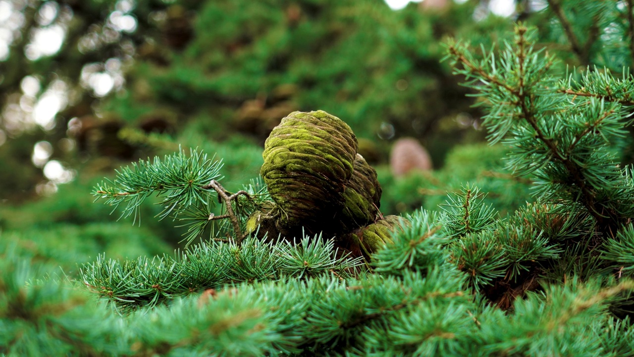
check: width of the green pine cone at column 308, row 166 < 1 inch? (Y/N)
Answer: N
